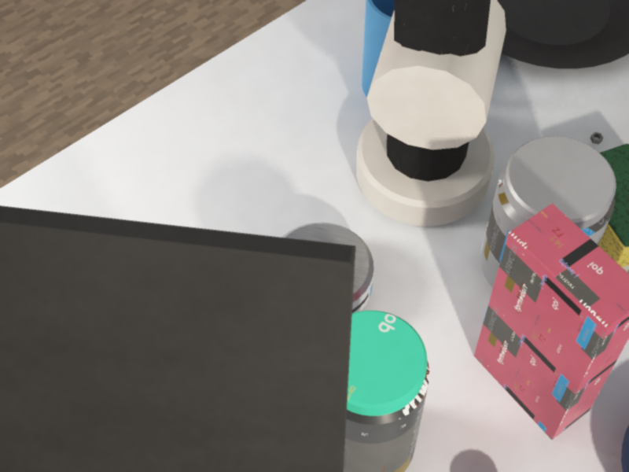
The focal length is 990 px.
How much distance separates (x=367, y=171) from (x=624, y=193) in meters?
0.215

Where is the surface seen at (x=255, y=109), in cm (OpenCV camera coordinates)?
(-5.5, -11.9, 92.9)

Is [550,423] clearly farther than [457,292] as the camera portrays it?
No

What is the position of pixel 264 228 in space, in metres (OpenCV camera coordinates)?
(-0.043, -0.006, 0.854)

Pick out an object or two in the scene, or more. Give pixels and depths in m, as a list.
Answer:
- box (554, 320): 0.648 m

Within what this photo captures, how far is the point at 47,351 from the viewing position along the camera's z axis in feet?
1.265

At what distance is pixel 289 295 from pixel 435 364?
0.476m

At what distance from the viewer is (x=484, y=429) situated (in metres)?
0.750

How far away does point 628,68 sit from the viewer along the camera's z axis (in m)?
0.956

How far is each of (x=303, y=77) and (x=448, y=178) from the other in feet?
0.649

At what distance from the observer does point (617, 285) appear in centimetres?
61.6

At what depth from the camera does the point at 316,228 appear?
2.662 feet

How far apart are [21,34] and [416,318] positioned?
1.469 meters

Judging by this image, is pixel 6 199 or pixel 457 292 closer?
pixel 457 292

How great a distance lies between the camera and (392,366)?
62.2 cm

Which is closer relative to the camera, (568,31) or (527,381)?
(527,381)

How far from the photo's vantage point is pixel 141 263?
1.050ft

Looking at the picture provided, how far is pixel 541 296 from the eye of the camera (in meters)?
0.646
